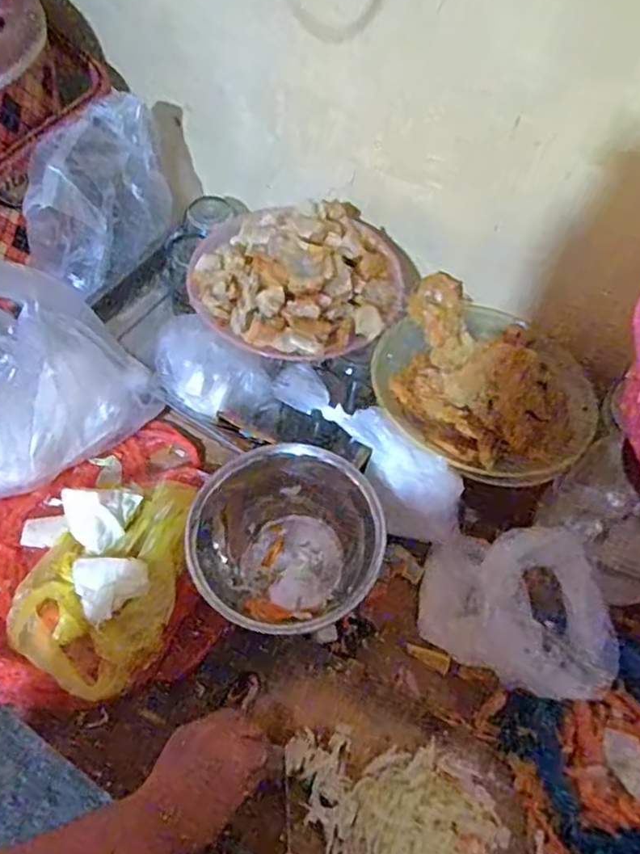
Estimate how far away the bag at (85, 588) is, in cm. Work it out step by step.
Edges: (171, 478), (68, 694)
Actual size ≈ 22.8 cm
Size in pixels = √((171 − 68)² + (694 − 478)²) = 239 px
Focal length ≈ 650 px
Depth = focal length × actual size / size in pixels = 650 × 22.8 / 239 = 62.0 cm
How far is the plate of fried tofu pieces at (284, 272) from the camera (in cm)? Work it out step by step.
Edges: (187, 284), (410, 284)
Actual size ≈ 22.4 cm
Size in pixels = 410 − 187 = 223 px
Depth = focal length × actual size / size in pixels = 650 × 22.4 / 223 = 65.3 cm
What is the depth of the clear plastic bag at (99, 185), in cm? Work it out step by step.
Edges: (96, 101), (95, 302)
Actual size ≈ 23.9 cm
Size in pixels = √((96 − 95)² + (302 − 101)²) = 201 px
Depth = focal length × actual size / size in pixels = 650 × 23.9 / 201 = 77.3 cm
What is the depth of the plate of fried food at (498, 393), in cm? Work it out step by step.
Edges: (391, 326), (579, 458)
Actual size ≈ 22.9 cm
Size in pixels = √((579 − 391)² + (458 − 326)²) = 230 px
Depth = focal length × actual size / size in pixels = 650 × 22.9 / 230 = 64.7 cm
